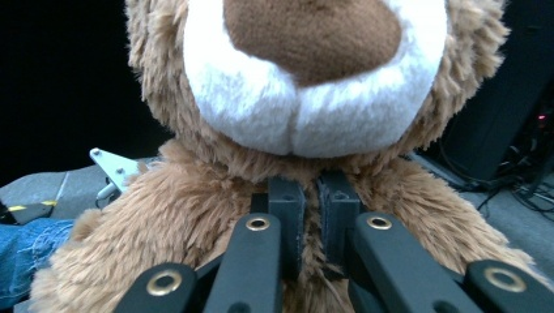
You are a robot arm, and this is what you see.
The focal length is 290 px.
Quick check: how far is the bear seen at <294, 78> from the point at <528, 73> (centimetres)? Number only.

169.6

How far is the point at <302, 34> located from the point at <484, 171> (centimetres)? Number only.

182.3

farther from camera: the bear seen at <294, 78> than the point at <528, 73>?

No.

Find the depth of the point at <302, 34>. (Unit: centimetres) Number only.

7.6

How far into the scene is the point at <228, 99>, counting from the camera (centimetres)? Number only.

8.3

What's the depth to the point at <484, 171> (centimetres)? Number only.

151.7

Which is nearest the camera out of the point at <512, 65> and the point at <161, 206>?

point at <161, 206>

